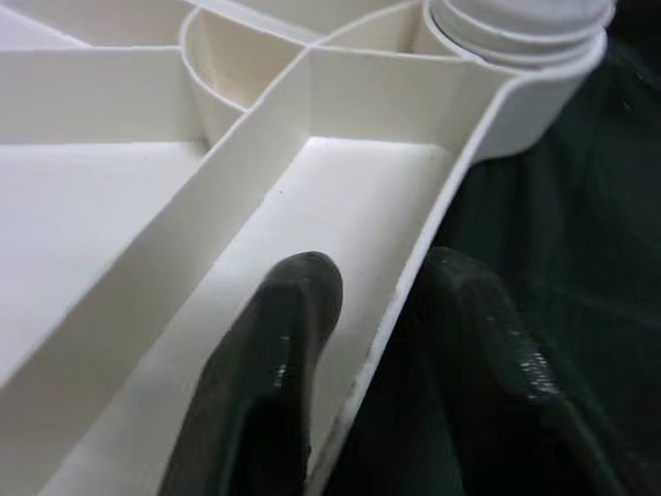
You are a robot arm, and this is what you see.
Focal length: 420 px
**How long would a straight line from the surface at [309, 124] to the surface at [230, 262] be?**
6.9 centimetres

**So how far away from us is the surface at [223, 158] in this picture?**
13.2 centimetres

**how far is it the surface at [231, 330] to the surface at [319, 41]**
13.6 centimetres

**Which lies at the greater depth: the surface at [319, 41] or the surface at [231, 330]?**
the surface at [319, 41]

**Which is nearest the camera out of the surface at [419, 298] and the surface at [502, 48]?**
the surface at [419, 298]

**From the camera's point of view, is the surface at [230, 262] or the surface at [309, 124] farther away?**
the surface at [309, 124]

